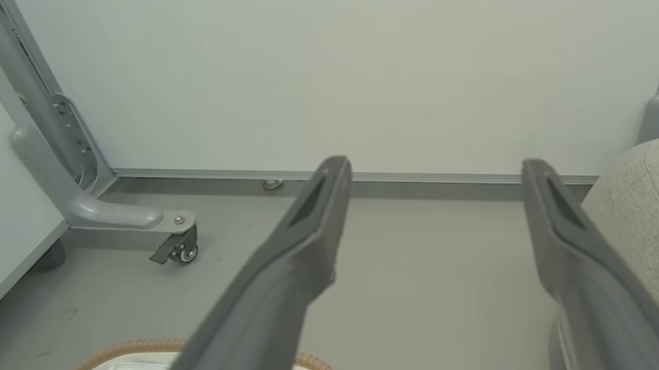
Input: depth of pixel (x=165, y=213)
Use inches. Reply in plain English.
Output: Pixel (x=165, y=213) sits 30.5 inches from the camera.
Input: Compare the depth of pixel (x=656, y=142) and pixel (x=25, y=94); which is closer to the camera? Reply in plain English.
Output: Out of pixel (x=656, y=142) and pixel (x=25, y=94), closest to the camera is pixel (x=656, y=142).
Input: Compute the depth of pixel (x=460, y=209) in camera coordinates. Use inches. Reply in plain English.
Output: In this image, the depth of pixel (x=460, y=209) is roughly 29.5 inches.
Input: Camera distance of pixel (x=63, y=368)? Use inches. Reply in plain English.
Output: Measured from the camera, pixel (x=63, y=368) is 26.8 inches away.
Input: depth of pixel (x=435, y=19)
Use inches. Reply in plain English.
Output: The distance from the camera to pixel (x=435, y=19) is 21.7 inches.
Input: Let me know the depth of pixel (x=280, y=262). Use inches. Reply in plain English.
Output: The distance from the camera to pixel (x=280, y=262) is 3.3 inches.
Input: Please estimate how far pixel (x=25, y=94) lies from pixel (x=656, y=142). Use inches. Reply in plain English.
Output: The distance separating pixel (x=25, y=94) and pixel (x=656, y=142) is roughly 34.3 inches.
